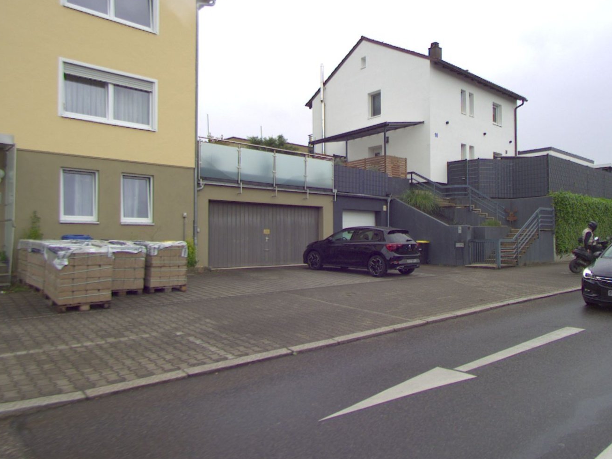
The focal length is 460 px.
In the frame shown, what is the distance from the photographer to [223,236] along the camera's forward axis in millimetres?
15482

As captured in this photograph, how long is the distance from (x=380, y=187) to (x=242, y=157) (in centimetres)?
725

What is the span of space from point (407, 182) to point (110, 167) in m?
13.4

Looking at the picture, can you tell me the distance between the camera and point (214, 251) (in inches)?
601

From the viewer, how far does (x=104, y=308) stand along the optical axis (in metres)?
7.89

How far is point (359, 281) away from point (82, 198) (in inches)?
303

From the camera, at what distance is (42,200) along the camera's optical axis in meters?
11.8

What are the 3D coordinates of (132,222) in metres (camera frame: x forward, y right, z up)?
(13.15, -4.84, 0.19)

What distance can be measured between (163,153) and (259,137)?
1298cm

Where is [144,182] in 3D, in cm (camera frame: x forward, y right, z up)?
(1374, -472, 133)

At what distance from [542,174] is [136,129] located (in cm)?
1746

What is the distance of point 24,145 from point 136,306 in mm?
6079

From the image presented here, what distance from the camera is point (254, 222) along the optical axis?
16.2 meters

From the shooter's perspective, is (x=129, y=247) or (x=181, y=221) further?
(x=181, y=221)

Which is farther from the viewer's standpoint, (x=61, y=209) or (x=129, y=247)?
(x=61, y=209)

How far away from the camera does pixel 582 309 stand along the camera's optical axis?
28.5 ft

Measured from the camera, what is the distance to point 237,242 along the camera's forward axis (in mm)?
15827

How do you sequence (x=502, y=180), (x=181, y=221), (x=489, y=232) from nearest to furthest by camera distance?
(x=181, y=221) < (x=489, y=232) < (x=502, y=180)

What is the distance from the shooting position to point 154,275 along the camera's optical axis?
376 inches

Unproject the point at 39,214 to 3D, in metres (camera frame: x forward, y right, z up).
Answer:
(11.69, -6.60, 0.37)

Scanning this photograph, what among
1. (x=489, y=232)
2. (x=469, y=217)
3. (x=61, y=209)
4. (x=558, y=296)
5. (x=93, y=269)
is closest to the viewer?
(x=93, y=269)

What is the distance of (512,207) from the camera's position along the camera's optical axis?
21.6 metres

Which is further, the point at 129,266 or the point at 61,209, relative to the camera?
the point at 61,209
